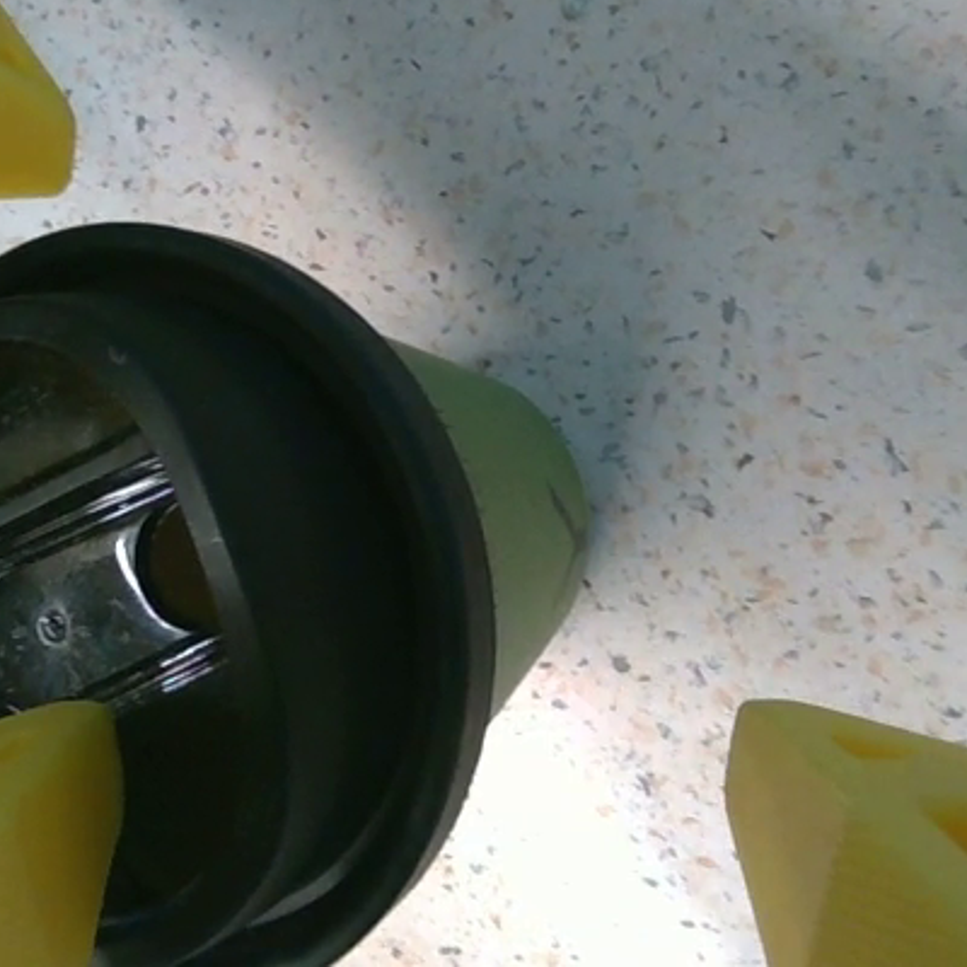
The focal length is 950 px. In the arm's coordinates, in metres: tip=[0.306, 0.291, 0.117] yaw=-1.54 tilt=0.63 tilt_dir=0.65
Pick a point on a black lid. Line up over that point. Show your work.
Black lid: at (358, 533)
Spot straight below the gripper: (436, 738)
Error right in the image ≈ -0.007 m
Error up in the image ≈ 0.020 m
Image right, in the arm's axes = (cos(yaw), sin(yaw)) = (cos(-1.54), sin(-1.54)) = (0.031, -1.000)
Image up, in the arm's axes = (-sin(yaw), cos(yaw)) = (1.000, 0.031)
Move = error right × image right + error up × image up = -0.007 × (0.031, -1.000) + 0.020 × (1.000, 0.031) = (0.020, 0.008) m
Goal = tip + move = (0.306, 0.291) + (0.020, 0.008) = (0.326, 0.299) m
Distance to move = √(0.020² + 0.008²) = 0.022 m
Lined up before the move (within 0.02 m)? 0.022 ≥ 0.02, so no
